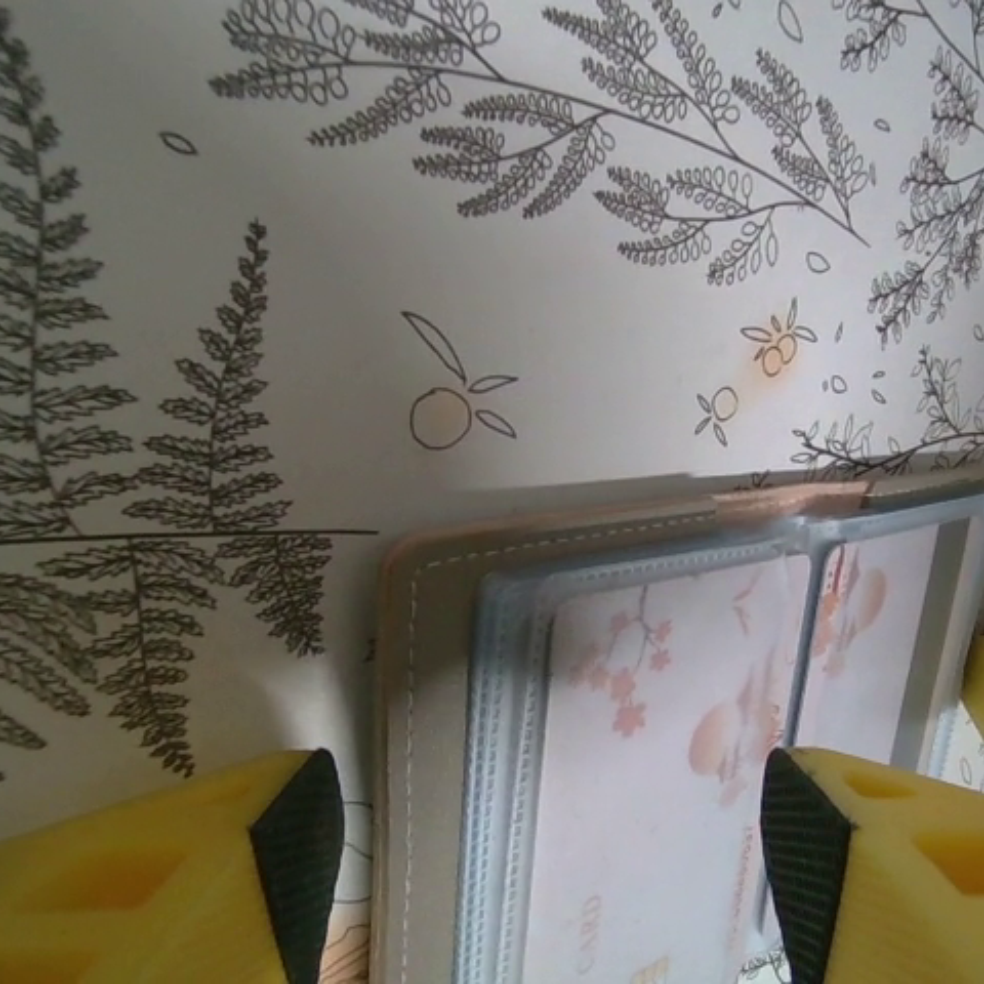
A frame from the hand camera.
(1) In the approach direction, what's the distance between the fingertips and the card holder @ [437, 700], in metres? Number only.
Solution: 0.010
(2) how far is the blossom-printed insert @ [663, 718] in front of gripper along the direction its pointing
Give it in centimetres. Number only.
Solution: 2.7
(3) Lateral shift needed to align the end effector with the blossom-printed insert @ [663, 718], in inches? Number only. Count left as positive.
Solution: -0.7
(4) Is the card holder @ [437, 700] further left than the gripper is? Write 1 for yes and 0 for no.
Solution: 1
